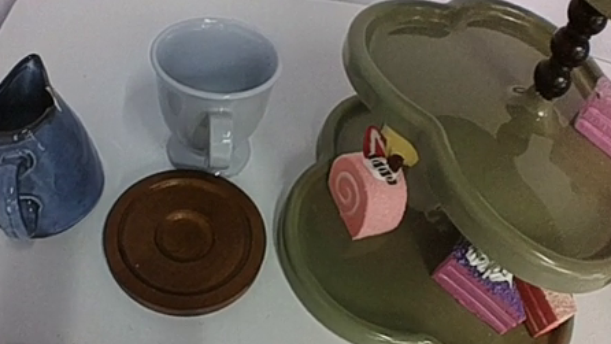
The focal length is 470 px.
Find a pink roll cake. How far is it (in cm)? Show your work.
Position in the image: (367, 192)
Edges: (359, 152), (379, 233)
Size in pixels = sqrt((379 - 359)^2 + (233 - 152)^2) = 83 px
Actual size ≈ 5.8 cm
Depth = focal length * actual size / size in pixels = 470 * 5.8 / 83 = 32.8 cm
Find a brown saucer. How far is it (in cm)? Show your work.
Position in the image: (185, 233)
Edges: (104, 242), (265, 242)
Size in pixels = 265 - 104 = 161 px
Actual size ≈ 10.7 cm
Depth = focal length * actual size / size in pixels = 470 * 10.7 / 161 = 31.2 cm
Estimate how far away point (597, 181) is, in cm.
21.7
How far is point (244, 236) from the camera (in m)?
0.316
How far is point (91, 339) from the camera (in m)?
0.271
